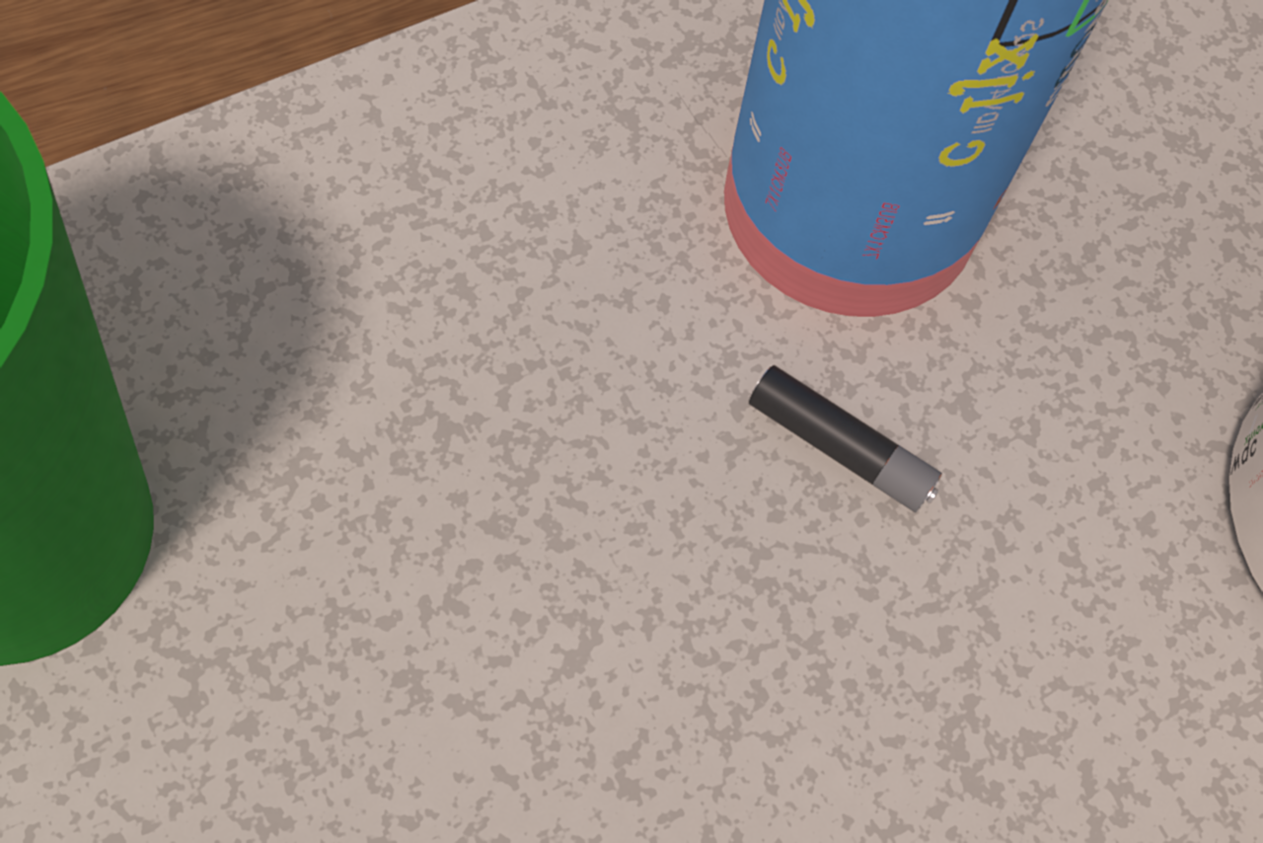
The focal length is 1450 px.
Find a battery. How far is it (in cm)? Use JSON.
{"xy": [845, 438], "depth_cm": 31.2}
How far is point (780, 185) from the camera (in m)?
0.307
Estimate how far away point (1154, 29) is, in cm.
37.8
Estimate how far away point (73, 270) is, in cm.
22.0
